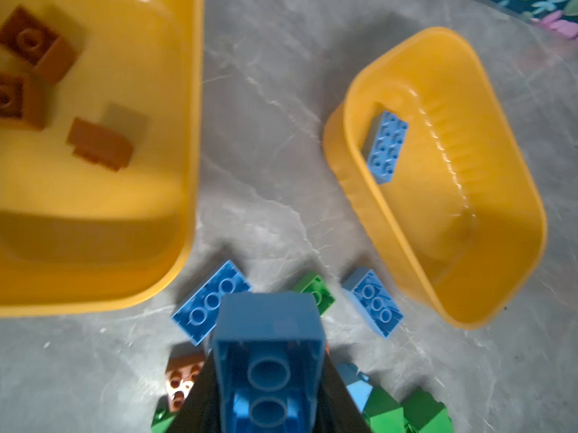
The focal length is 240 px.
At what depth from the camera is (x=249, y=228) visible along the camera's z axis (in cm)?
23.3

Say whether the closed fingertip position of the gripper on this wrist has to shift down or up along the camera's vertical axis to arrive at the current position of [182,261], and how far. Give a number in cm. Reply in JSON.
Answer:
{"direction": "up", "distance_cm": 2.4}

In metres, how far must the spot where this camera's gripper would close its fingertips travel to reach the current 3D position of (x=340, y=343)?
0.198

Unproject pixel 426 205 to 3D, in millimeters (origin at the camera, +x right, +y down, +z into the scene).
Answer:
(161, -12, 297)

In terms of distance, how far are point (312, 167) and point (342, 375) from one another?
198 millimetres

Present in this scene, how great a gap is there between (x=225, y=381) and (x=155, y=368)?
0.189 metres

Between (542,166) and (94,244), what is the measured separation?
0.553 metres

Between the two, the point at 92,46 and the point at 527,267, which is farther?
the point at 527,267

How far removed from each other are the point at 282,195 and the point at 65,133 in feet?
0.614

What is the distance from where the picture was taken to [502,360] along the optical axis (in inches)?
13.44

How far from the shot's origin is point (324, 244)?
0.259m

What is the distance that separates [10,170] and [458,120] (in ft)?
1.346

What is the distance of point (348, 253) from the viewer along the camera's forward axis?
26.8cm

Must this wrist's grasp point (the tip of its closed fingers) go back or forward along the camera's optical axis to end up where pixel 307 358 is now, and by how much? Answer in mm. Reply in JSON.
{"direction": "back", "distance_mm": 21}

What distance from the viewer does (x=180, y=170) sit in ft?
0.683

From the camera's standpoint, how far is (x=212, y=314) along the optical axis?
0.204 m

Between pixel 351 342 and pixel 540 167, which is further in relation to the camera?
pixel 540 167

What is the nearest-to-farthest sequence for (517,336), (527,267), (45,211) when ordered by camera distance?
1. (45,211)
2. (527,267)
3. (517,336)

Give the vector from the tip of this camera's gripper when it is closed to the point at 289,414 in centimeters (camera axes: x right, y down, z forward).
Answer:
(0.8, 0.5, -2.0)

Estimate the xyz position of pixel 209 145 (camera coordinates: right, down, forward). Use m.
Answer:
(-0.075, -0.061, 0.222)

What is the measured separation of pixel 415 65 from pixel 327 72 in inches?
3.53

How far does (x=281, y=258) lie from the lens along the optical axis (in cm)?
24.3

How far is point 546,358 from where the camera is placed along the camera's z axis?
0.369 m

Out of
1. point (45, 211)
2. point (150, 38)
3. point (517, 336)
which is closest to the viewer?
point (45, 211)

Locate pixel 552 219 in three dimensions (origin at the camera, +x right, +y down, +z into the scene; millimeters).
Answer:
(374, 4, 374)

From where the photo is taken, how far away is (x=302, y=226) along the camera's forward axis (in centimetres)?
25.1

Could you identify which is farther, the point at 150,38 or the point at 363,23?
the point at 363,23
